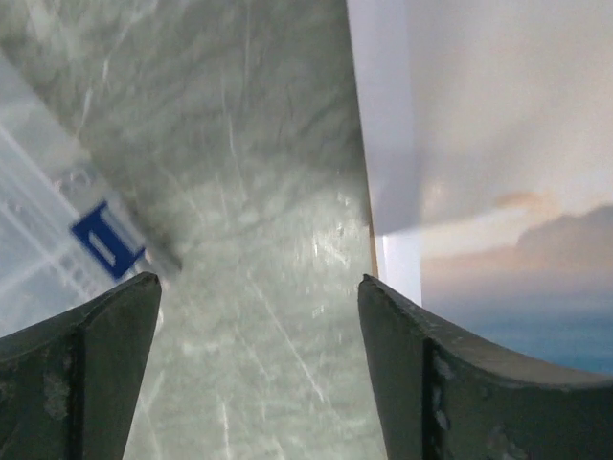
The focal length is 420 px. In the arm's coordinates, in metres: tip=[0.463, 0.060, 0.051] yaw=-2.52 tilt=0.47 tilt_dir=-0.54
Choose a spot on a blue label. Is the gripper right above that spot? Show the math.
Blue label: at (106, 246)
Spot straight below the gripper: (276, 237)
Gap right in the picture ~ -0.058 m
Gap up in the picture ~ 0.008 m (as if seen from straight overhead; perspective puts the point's pixel below the landing spot)
Picture right, in the arm's axes = (cos(yaw), sin(yaw)) = (cos(-2.52), sin(-2.52)) = (-0.813, -0.582)
Picture up, in the arm's axes = (-sin(yaw), cos(yaw)) = (0.582, -0.813)
Move = gap right * picture right + gap up * picture up = -0.058 * (-0.813, -0.582) + 0.008 * (0.582, -0.813) = (0.052, 0.027) m
New position = tip + move = (0.463, 0.060) + (0.052, 0.027) = (0.515, 0.087) m
Length of the move = sqrt(0.052**2 + 0.027**2) = 0.059 m
Lined up (within 0.02 m)? 0.059 >= 0.02, so no
